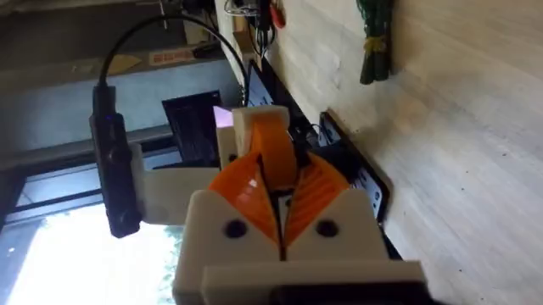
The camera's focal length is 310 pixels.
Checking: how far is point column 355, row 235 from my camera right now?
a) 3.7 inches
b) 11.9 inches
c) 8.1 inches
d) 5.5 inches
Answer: d) 5.5 inches
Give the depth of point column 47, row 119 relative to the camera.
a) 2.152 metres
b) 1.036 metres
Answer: a) 2.152 metres
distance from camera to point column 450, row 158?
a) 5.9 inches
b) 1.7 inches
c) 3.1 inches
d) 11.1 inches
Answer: d) 11.1 inches
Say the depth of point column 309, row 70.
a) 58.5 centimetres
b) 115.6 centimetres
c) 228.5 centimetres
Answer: a) 58.5 centimetres
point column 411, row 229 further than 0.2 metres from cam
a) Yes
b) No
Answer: a) Yes
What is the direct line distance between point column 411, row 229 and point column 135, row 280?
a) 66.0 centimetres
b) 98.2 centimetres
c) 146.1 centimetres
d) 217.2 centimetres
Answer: d) 217.2 centimetres
